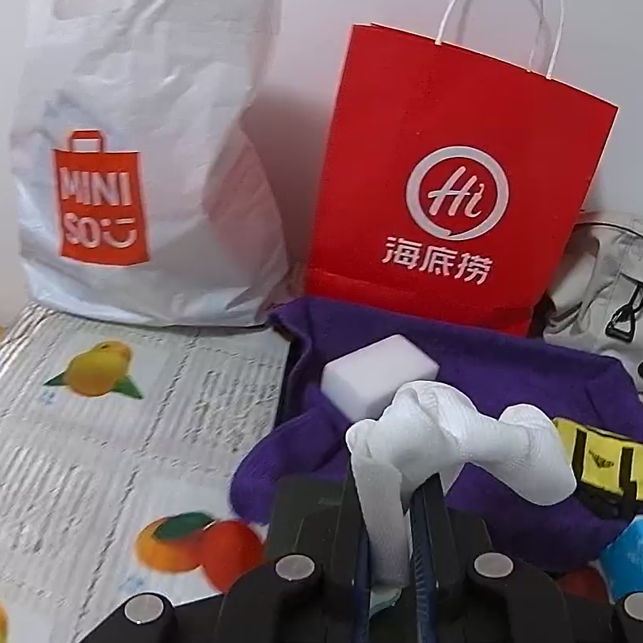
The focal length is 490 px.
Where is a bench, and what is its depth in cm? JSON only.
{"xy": [25, 447], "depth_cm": 27.3}
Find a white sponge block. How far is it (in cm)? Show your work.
Position in the image: (379, 369)
Endpoints: (332, 403), (418, 347)
Size in the image = √((418 − 332)² + (403 − 347)²) = 103 px
Actual size ≈ 8.5 cm
Depth = focal length × actual size ÷ size in the image = 490 × 8.5 ÷ 103 = 40.4 cm
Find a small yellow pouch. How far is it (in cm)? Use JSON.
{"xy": [610, 459], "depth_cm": 38.4}
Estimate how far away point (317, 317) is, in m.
0.43
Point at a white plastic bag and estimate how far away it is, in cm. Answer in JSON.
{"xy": [143, 131], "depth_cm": 26.6}
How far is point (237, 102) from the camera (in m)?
0.28
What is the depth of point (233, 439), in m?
0.34
